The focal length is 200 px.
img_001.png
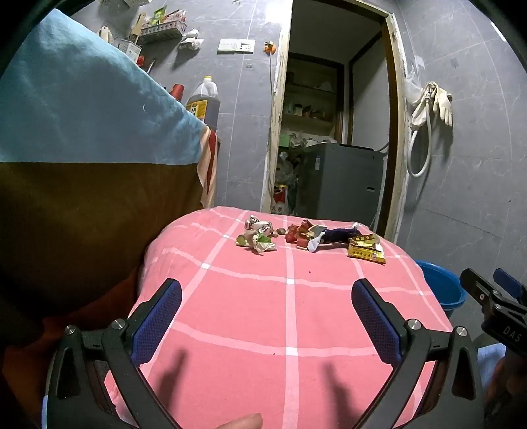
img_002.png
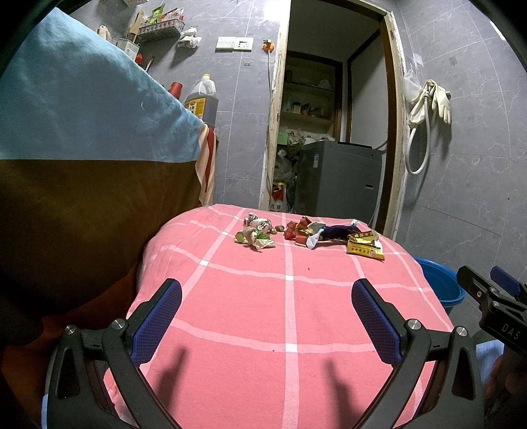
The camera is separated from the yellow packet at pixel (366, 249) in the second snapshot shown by 30 cm.
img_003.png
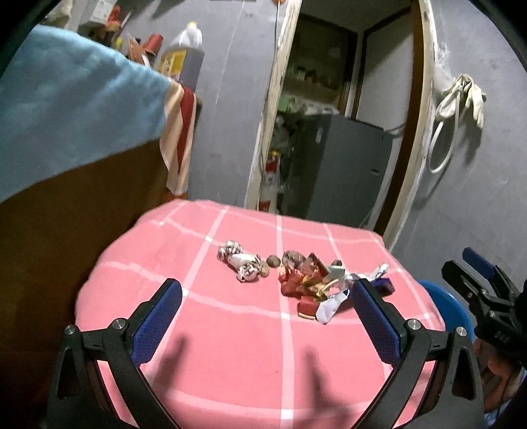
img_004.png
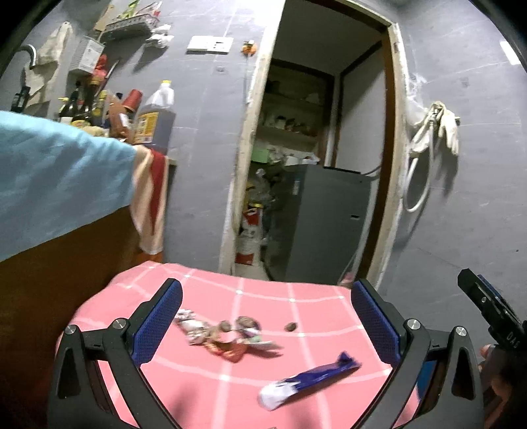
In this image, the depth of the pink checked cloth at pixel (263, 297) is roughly 38 cm.
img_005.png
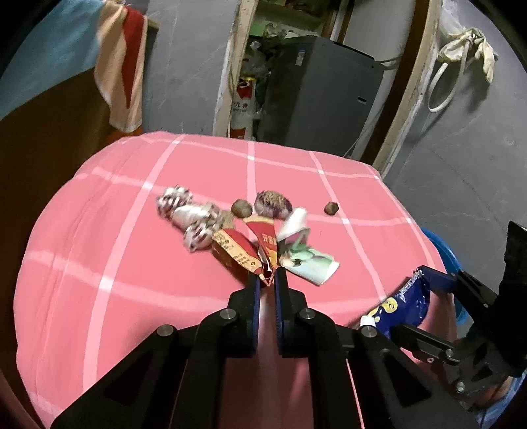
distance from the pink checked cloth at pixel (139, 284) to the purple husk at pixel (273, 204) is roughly 13 cm
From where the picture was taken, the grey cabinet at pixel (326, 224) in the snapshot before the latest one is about 117 cm away.
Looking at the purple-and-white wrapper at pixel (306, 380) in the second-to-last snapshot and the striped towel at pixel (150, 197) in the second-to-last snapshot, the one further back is the striped towel.
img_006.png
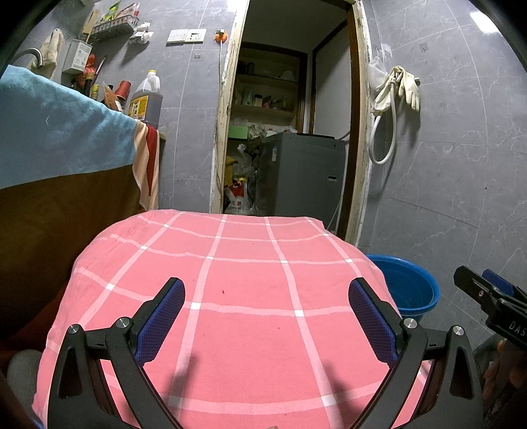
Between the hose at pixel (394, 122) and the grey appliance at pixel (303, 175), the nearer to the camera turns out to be the hose.
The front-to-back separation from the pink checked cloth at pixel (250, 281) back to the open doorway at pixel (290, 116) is 175 cm.
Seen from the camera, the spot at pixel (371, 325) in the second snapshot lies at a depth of 8 cm.
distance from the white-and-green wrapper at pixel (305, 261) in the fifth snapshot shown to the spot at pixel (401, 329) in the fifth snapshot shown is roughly 9 cm
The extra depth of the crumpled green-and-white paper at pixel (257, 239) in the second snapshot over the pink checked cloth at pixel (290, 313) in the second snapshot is 12 cm.
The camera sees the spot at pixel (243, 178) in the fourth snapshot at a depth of 70 cm.
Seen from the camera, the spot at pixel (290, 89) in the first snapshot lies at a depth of 189 cm.
